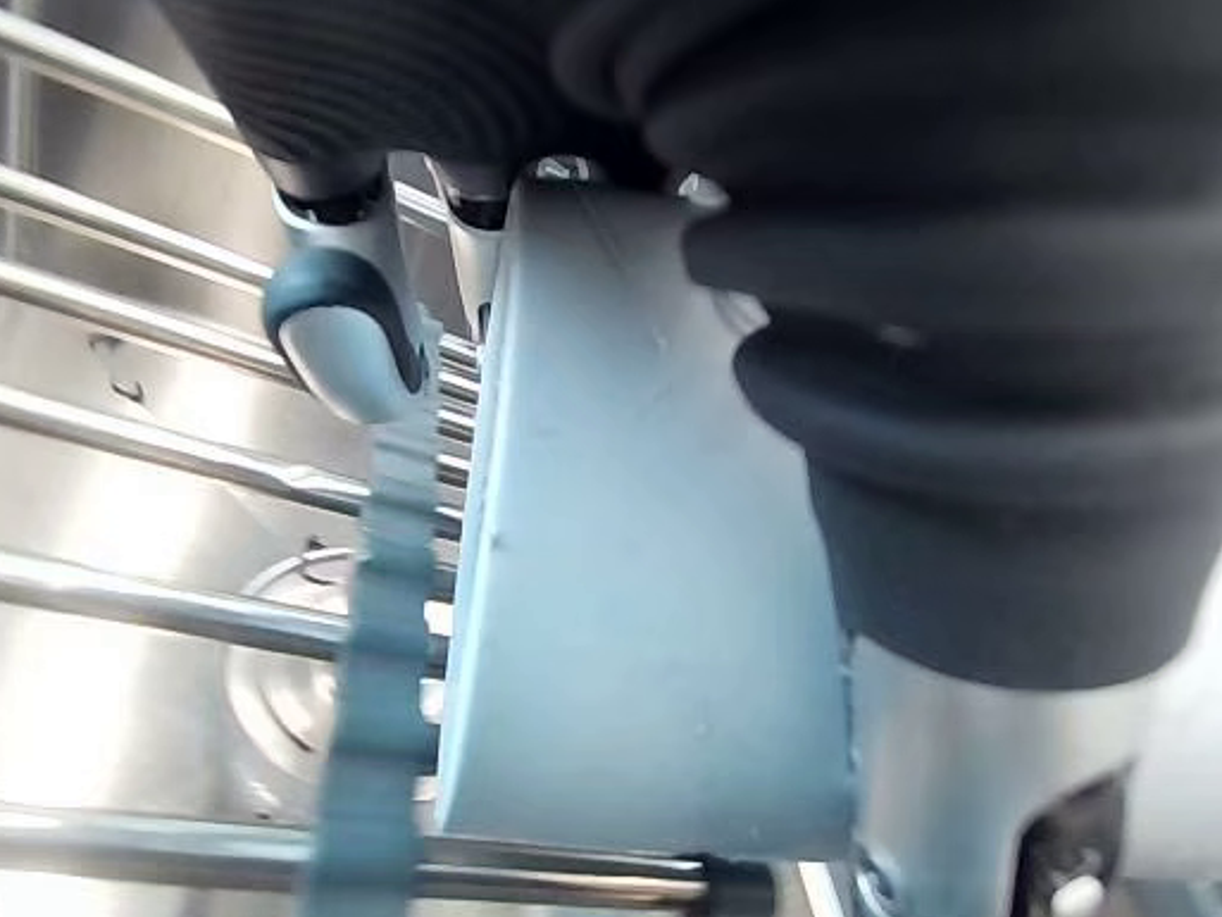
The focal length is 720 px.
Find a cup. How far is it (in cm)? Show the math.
Location: (639, 565)
Edge pixels: (642, 849), (672, 197)
Span in pixels = sqrt((672 - 642)^2 + (849 - 197)^2) = 653 px
Actual span: about 7.9 cm
Depth = focal length * actual span / span in pixels = 720 * 7.9 / 653 = 8.7 cm
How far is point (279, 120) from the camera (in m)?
0.095
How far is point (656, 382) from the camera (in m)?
0.089
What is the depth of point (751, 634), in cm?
8.1
